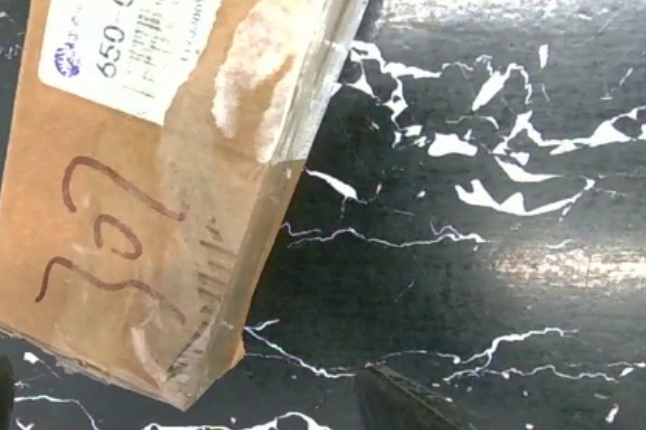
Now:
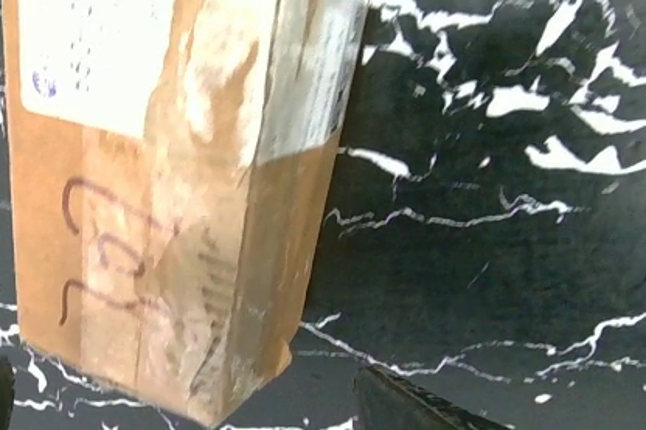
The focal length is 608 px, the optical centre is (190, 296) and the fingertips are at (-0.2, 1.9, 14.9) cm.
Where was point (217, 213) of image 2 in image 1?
[227, 204]
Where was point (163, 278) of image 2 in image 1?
[160, 261]
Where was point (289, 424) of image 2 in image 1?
[216, 422]
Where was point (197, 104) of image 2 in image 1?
[225, 102]
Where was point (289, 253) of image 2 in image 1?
[263, 253]
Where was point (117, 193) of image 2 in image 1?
[125, 175]
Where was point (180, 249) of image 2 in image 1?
[183, 234]
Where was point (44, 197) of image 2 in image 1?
[43, 172]
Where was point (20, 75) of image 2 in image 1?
[42, 49]
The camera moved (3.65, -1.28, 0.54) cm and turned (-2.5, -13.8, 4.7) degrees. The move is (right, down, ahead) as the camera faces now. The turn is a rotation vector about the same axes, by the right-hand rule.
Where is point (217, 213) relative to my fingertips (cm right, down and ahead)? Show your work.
In image 1: (227, 204)
Lens distortion: small
Corrected for the turn = (227, 204) rotated by (2.5, 13.8, -4.7) degrees = (371, 163)
Shift in x = 371 − 217 = 154 px
Pixels from centre = 371 − 190 = 181 px
Depth = (focal length × move right − pixels from centre × move ahead) ÷ shift = (608 × 3.65 − 181 × 0.54) ÷ 154 = (2219.2 − 97.74) ÷ 154 = 2121.46 ÷ 154 = 13.8 cm
Right of the camera = (x − centre x) × depth ÷ focal length = (217 − 190) × 13.8 ÷ 608 = 0.6 cm
Down from the camera = (y − centre y) × depth ÷ focal length = (213 − 296) × 13.8 ÷ 608 = -1.9 cm
Offset = (right, down, depth) − fingertips = (0.6, -1.9, 13.8) − (-0.2, 1.9, 14.9) = (0.8, -3.8, -1.1) cm
Between the fingers? no
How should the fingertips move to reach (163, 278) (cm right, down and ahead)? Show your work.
In image 1: (160, 261)
Lens distortion: small
Corrected for the turn = (160, 261) rotated by (2.5, 13.8, -4.7) degrees = (304, 230)
Shift in x = 304 − 163 = 141 px
Pixels from centre = 304 − 190 = 114 px
Depth = (focal length × move right − pixels from centre × move ahead) ÷ shift = (608 × 3.65 − 114 × 0.54) ÷ 141 = (2219.2 − 61.56) ÷ 141 = 2157.64 ÷ 141 = 15.3 cm
Right of the camera = (x − centre x) × depth ÷ focal length = (163 − 190) × 15.3 ÷ 608 = -0.7 cm
Down from the camera = (y − centre y) × depth ÷ focal length = (278 − 296) × 15.3 ÷ 608 = -0.5 cm
Offset = (right, down, depth) − fingertips = (-0.7, -0.5, 15.3) − (-0.2, 1.9, 14.9) = (-0.5, -2.4, 0.4) cm
Between the fingers? no
